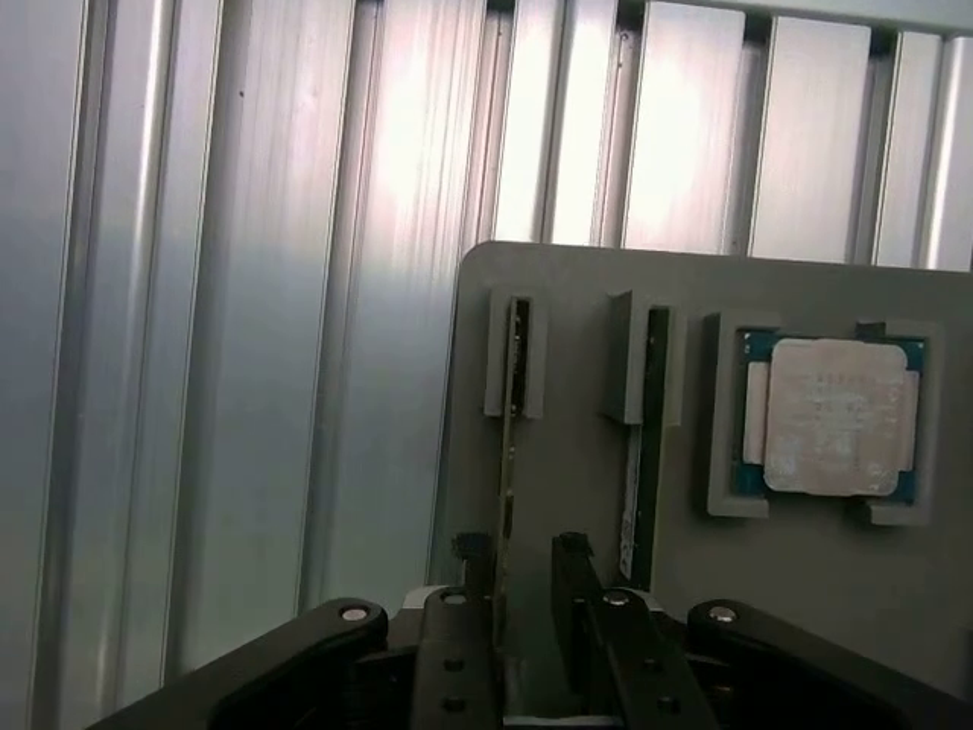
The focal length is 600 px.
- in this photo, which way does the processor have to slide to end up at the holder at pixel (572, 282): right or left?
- Left
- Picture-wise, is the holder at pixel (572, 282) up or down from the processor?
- Up
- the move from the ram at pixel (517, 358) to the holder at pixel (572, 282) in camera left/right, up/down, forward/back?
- Right by 17mm, then up by 23mm, then forward by 18mm
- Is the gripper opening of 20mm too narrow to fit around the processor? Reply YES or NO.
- YES
